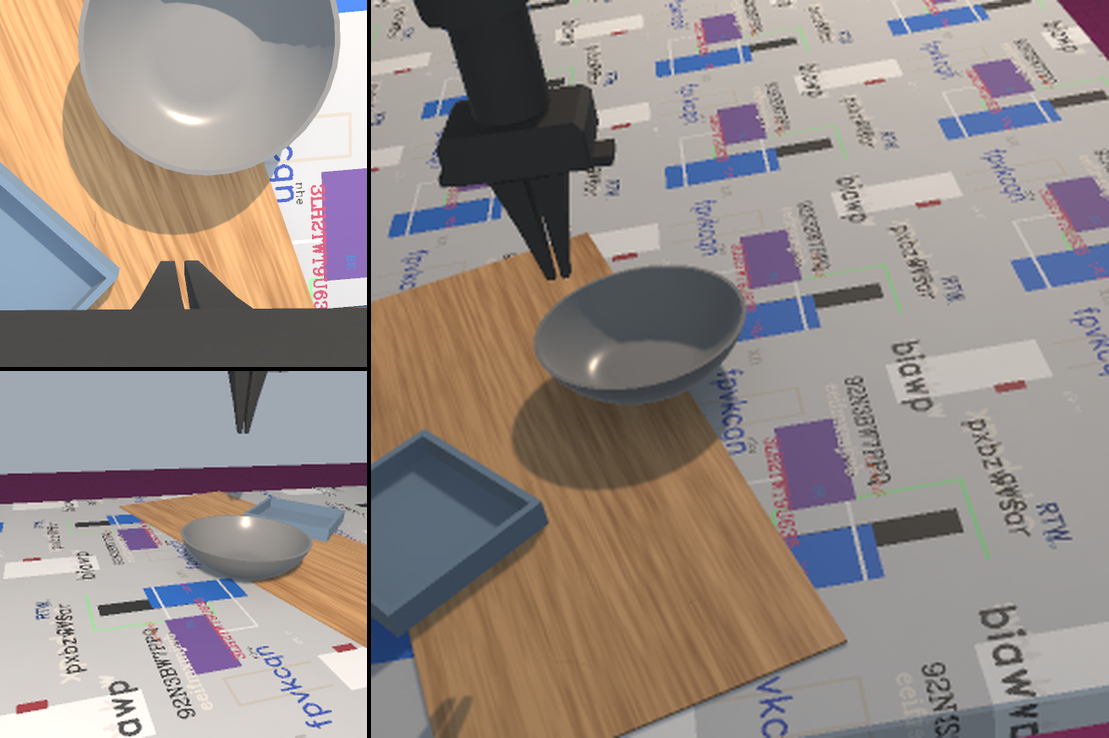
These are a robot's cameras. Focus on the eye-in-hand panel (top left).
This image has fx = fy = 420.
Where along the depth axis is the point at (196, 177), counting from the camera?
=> 11.3in.
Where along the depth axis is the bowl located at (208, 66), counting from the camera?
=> 10.7in.
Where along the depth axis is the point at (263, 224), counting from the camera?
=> 11.6in.
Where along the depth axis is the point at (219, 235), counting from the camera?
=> 11.6in.
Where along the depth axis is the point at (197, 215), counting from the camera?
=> 11.5in.
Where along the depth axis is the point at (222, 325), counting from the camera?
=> 2.5in.
